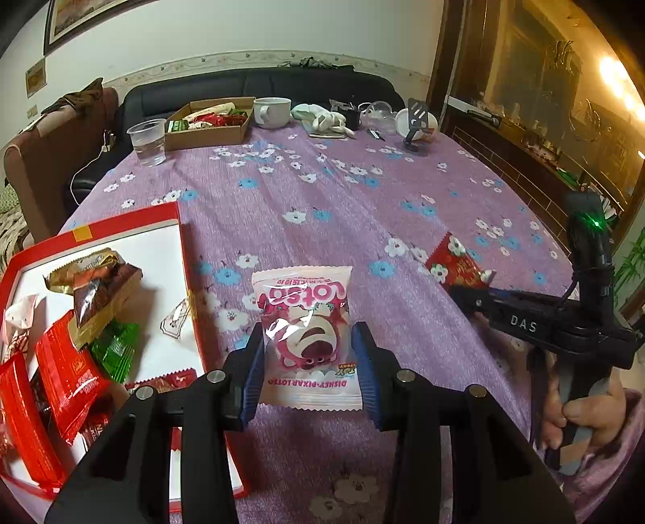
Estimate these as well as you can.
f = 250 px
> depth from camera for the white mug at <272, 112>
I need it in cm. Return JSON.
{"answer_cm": 44.7}
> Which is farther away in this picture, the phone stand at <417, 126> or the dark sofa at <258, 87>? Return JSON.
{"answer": "dark sofa"}
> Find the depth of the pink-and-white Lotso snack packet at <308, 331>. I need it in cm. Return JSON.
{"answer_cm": 10.3}
